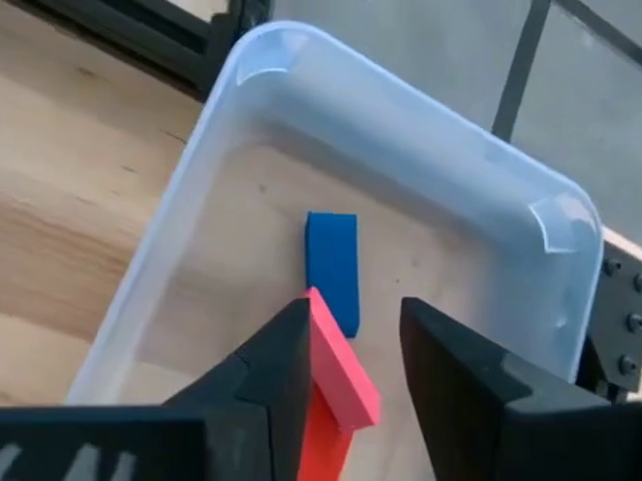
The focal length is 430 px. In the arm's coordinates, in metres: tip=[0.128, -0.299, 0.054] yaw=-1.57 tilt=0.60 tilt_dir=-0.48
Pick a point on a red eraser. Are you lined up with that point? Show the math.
Red eraser: at (332, 381)
Spot straight below the gripper: (296, 313)
Offset right in the image ~ -0.005 m, after correcting for the viewing angle (in raw pixels, the point is right of the landing spot)
Offset up in the image ~ -0.017 m
Image right, in the arm's axes = (cos(yaw), sin(yaw)) = (cos(-1.57), sin(-1.57)) = (0.001, -1.000)
Image up, in the arm's axes = (-sin(yaw), cos(yaw)) = (1.000, 0.001)
Move = offset right * image right + offset up * image up = -0.005 * (0.001, -1.000) + (-0.017) * (1.000, 0.001) = (-0.017, 0.005) m
Goal = tip + move = (0.128, -0.299) + (-0.017, 0.005) = (0.111, -0.294) m
Distance to move = sqrt((-0.017)**2 + 0.005**2) = 0.018 m
Lined up (within 0.02 m)? 0.018 < 0.02, so yes
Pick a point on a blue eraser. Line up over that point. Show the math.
Blue eraser: at (332, 267)
Spot straight below the gripper: (296, 313)
Offset right in the image ~ 0.011 m
Offset up in the image ~ 0.017 m
Image right, in the arm's axes = (cos(yaw), sin(yaw)) = (cos(-1.57), sin(-1.57)) = (0.001, -1.000)
Image up, in the arm's axes = (-sin(yaw), cos(yaw)) = (1.000, 0.001)
Move = offset right * image right + offset up * image up = 0.011 * (0.001, -1.000) + 0.017 * (1.000, 0.001) = (0.017, -0.011) m
Goal = tip + move = (0.128, -0.299) + (0.017, -0.011) = (0.145, -0.310) m
Distance to move = sqrt(0.017**2 + (-0.011)**2) = 0.02025 m
Lined up already (within 0.02 m)? 0.02025 >= 0.02, so no
